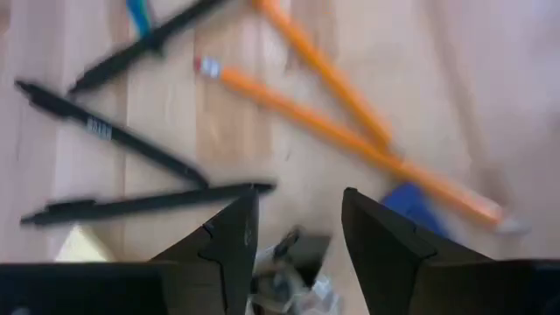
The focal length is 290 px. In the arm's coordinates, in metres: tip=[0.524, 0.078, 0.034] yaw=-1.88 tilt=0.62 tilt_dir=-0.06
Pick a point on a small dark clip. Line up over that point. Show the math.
Small dark clip: at (290, 262)
Where the gripper would land: (312, 211)
Error right in the picture ≈ -0.011 m
Error up in the picture ≈ -0.025 m
Picture right, in the arm's axes = (cos(yaw), sin(yaw)) = (cos(-1.88), sin(-1.88)) = (-0.304, -0.953)
Picture up, in the arm's axes = (-sin(yaw), cos(yaw)) = (0.953, -0.304)
Move = error right × picture right + error up × picture up = -0.011 × (-0.304, -0.953) + (-0.025) × (0.953, -0.304) = (-0.020, 0.018) m
Goal = tip + move = (0.524, 0.078) + (-0.020, 0.018) = (0.504, 0.096) m
Length of the move = √((-0.020)² + 0.018²) = 0.027 m
Already lined up (within 0.02 m)? 0.027 ≥ 0.02, so no
